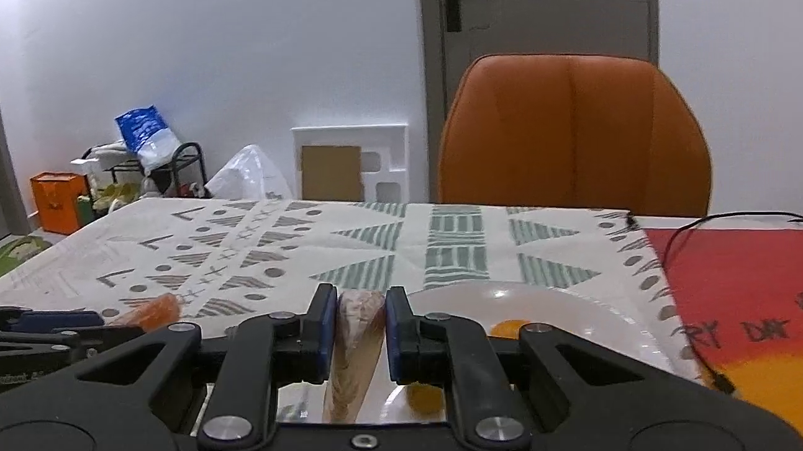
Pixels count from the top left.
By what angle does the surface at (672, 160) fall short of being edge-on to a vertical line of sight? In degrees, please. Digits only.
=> 18
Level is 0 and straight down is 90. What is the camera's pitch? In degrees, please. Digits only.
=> 26
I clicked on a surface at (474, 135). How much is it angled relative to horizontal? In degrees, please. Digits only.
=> 61
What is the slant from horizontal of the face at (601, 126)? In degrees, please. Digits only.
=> 73
